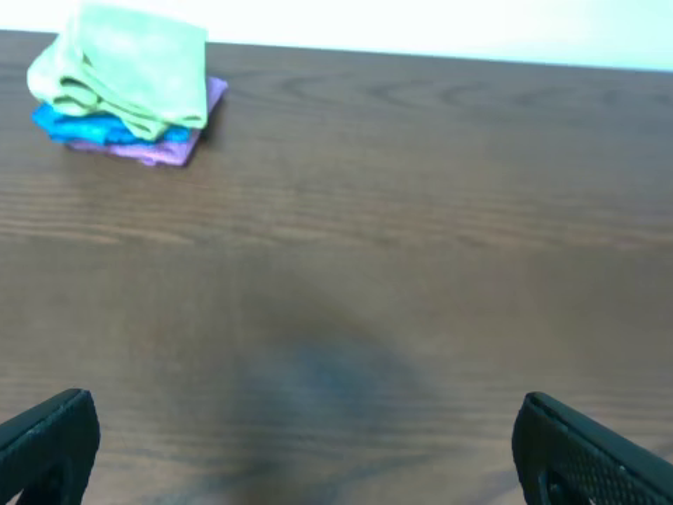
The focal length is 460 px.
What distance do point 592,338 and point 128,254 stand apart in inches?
15.39

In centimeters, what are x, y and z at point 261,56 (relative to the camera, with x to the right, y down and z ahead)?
(-9.9, -25.5, 58.8)

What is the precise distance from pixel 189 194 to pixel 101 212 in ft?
0.260

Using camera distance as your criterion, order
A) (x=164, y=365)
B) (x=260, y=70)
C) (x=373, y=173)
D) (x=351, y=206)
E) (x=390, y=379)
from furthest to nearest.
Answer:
(x=260, y=70), (x=373, y=173), (x=351, y=206), (x=390, y=379), (x=164, y=365)

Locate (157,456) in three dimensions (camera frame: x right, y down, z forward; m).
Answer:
(-0.113, 0.128, 0.277)

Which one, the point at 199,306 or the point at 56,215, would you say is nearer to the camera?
the point at 199,306

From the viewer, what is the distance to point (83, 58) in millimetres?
351

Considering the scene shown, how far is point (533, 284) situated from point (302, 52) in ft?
1.362

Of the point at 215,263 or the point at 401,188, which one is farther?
the point at 401,188

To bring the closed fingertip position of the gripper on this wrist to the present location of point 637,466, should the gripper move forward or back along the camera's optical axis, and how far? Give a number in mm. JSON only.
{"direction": "back", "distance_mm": 28}

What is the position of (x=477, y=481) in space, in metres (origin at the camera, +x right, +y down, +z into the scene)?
(0.091, 0.150, 0.302)

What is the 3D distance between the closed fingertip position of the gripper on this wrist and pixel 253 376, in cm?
23.7

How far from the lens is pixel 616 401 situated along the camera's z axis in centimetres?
35.7

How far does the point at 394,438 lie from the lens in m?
0.310

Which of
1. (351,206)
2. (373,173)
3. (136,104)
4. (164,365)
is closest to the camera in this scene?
(164,365)

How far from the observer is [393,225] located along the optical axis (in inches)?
17.11

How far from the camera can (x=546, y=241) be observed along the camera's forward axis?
45.4cm

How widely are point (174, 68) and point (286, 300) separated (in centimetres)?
24.3

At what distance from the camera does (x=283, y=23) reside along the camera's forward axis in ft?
1.982

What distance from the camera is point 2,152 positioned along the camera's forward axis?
0.413 m

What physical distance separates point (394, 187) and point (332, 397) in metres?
0.232

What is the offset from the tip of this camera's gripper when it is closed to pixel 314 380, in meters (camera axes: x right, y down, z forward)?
(-0.008, 0.058, 0.231)

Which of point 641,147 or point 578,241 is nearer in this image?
point 578,241

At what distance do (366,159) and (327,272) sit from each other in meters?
0.159

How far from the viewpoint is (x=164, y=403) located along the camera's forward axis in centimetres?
29.7

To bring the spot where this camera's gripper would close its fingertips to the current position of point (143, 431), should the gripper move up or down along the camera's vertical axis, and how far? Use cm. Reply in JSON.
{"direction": "down", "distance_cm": 8.2}

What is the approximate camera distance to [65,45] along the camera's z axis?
0.377 m
